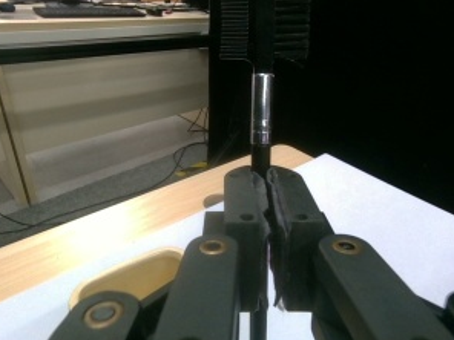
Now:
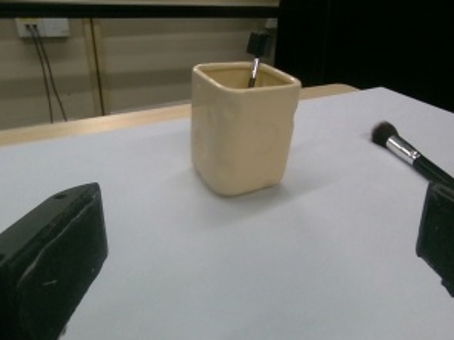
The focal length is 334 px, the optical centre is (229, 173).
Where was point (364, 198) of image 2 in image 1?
out of view
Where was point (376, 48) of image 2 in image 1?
[313, 78]
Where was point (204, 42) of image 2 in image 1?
[131, 68]
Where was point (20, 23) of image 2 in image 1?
out of view
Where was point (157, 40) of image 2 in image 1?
[75, 71]
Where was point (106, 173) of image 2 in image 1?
out of view
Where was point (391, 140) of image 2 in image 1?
hidden
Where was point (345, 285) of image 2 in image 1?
out of view
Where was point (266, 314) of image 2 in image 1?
out of view
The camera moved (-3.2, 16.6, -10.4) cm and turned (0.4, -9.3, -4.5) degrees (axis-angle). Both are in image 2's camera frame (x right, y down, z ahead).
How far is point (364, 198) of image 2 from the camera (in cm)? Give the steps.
Same point in image 1: out of view, so can't triangulate
Depth by eye ≈ 34.1 cm
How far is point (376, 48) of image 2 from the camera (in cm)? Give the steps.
Same point in image 1: (313, 78)
Lens distortion: small
With the camera's turn undone = (313, 78) rotated by (-0.4, 9.3, 4.5) degrees = (381, 85)
Shift in y = 85 − 48 = 37 px
Pixels from centre = 85 − 173 = -88 px
Depth = (focal length × move down − pixels from centre × move ahead) ÷ shift = (334 × 16.6 − (-88) × (-10.4)) ÷ 37 = (5544.4 − 915.2) ÷ 37 = 4629.2 ÷ 37 = 125.1 cm
